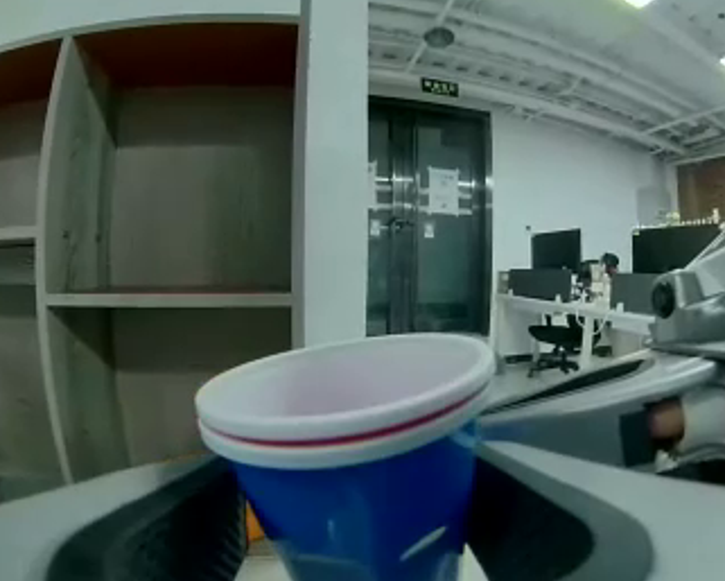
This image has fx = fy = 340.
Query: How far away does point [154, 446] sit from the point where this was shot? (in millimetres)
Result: ~408 mm
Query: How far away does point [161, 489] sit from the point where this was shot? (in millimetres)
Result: ~51 mm
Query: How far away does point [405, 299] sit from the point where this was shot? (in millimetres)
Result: ~3348 mm
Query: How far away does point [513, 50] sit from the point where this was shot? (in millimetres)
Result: ~2242 mm
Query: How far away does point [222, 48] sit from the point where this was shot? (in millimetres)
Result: ~313 mm
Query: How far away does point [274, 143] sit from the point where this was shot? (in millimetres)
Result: ~416 mm
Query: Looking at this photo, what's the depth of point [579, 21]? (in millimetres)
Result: ~1916 mm
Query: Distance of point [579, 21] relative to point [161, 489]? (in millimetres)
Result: ~3219 mm
